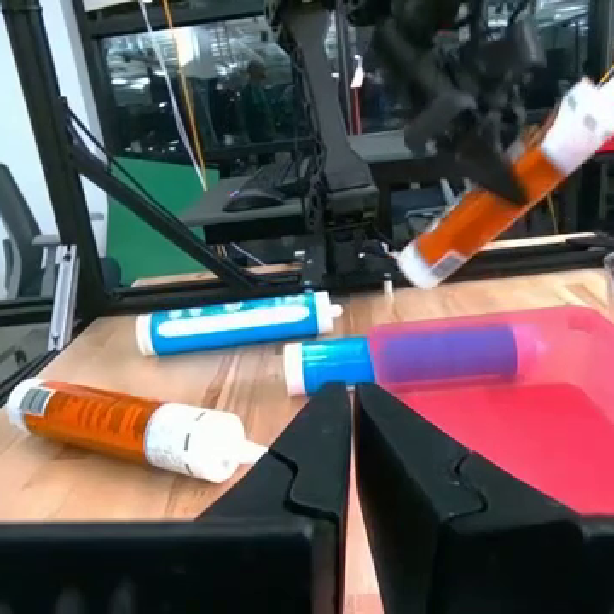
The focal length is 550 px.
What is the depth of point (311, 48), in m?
0.701
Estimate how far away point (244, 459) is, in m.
0.403
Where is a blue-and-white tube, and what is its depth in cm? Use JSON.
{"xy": [229, 324], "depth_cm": 60.4}
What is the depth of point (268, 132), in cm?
381.5
